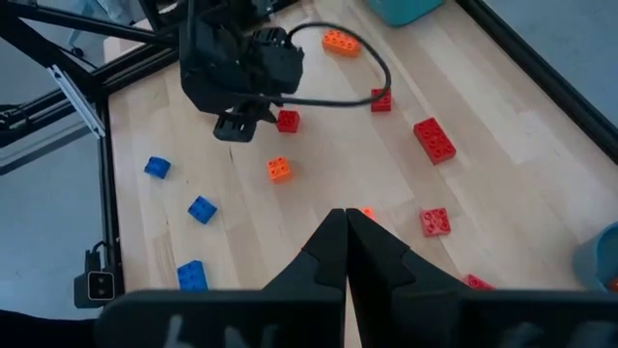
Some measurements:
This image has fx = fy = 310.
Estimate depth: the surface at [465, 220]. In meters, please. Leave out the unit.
0.419

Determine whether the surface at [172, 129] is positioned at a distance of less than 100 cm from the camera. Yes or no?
Yes.

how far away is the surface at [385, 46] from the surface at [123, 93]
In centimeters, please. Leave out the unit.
56.8

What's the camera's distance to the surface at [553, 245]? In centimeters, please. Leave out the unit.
38.4

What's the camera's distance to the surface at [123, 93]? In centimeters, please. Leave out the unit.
68.8

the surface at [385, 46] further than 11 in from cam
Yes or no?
Yes.

